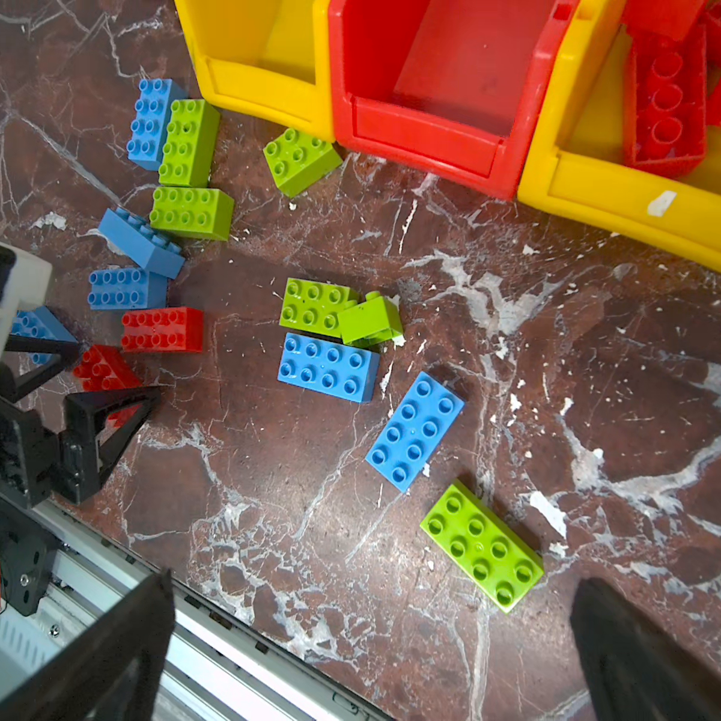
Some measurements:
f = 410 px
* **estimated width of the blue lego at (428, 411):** 3.2 centimeters.
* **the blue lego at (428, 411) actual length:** 6.3 centimeters.
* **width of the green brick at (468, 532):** 3.4 centimeters.
